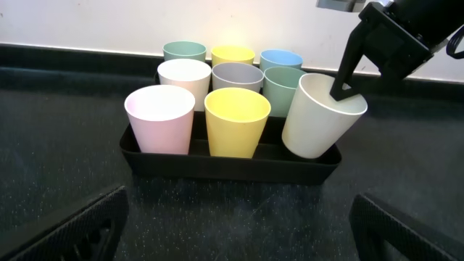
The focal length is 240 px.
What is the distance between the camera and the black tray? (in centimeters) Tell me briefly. Roughly 27.3 centimeters from the viewpoint.
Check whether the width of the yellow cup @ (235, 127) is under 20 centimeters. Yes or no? yes
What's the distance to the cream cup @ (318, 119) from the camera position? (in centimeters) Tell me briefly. 24.2 centimeters from the camera.
